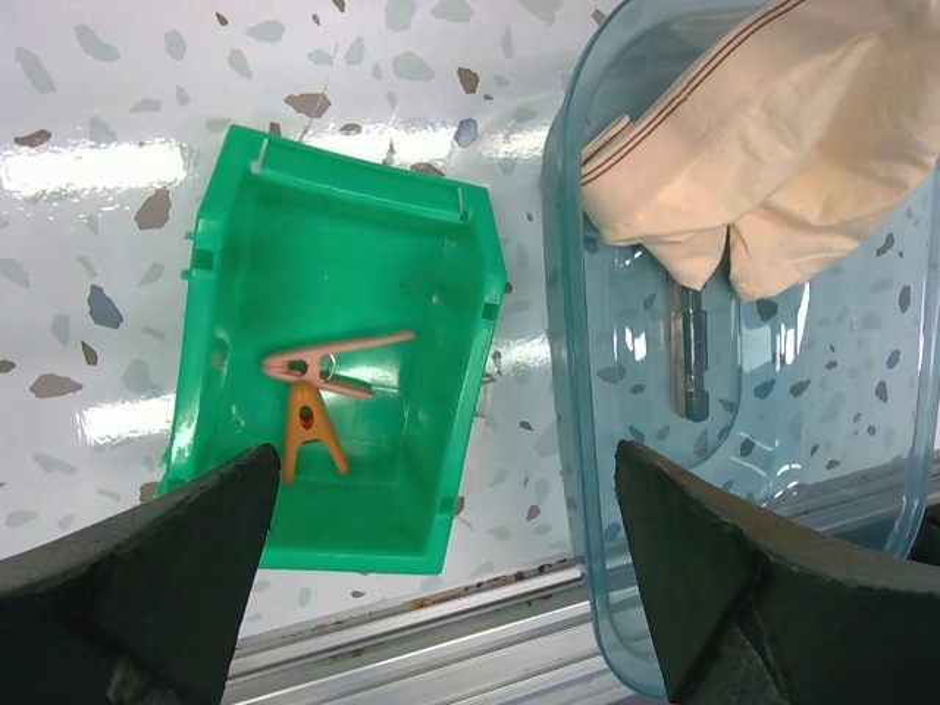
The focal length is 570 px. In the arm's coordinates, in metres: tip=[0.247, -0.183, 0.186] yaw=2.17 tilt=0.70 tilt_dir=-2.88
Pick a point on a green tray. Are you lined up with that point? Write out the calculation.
Green tray: at (320, 246)
Going straight down, the gripper lands at: (375, 349)
Gap right in the image ≈ -0.025 m
Gap up in the image ≈ 0.052 m
Image right, in the arm's axes = (cos(yaw), sin(yaw)) = (cos(2.17), sin(2.17)) = (-0.564, 0.826)
Image up, in the arm's axes = (-sin(yaw), cos(yaw)) = (-0.826, -0.564)
Move = gap right × image right + gap up × image up = -0.025 × (-0.564, 0.826) + 0.052 × (-0.826, -0.564) = (-0.029, -0.050) m
Target = tip + move = (0.247, -0.183) + (-0.029, -0.050) = (0.218, -0.233) m
Length of the move = √((-0.029)² + (-0.050)²) = 0.058 m
Lined up (within 0.02 m)? 0.058 ≥ 0.02, so no
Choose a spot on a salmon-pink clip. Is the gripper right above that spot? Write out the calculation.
Salmon-pink clip: at (301, 363)
Going straight down, the gripper lands at: (375, 349)
Gap right in the image ≈ -0.037 m
Gap up in the image ≈ -0.008 m
Image right, in the arm's axes = (cos(yaw), sin(yaw)) = (cos(2.17), sin(2.17)) = (-0.564, 0.826)
Image up, in the arm's axes = (-sin(yaw), cos(yaw)) = (-0.826, -0.564)
Move = gap right × image right + gap up × image up = -0.037 × (-0.564, 0.826) + (-0.008) × (-0.826, -0.564) = (0.027, -0.026) m
Target = tip + move = (0.247, -0.183) + (0.027, -0.026) = (0.274, -0.209) m
Length of the move = √(0.027² + (-0.026)²) = 0.037 m
Lined up (within 0.02 m)? 0.037 ≥ 0.02, so no
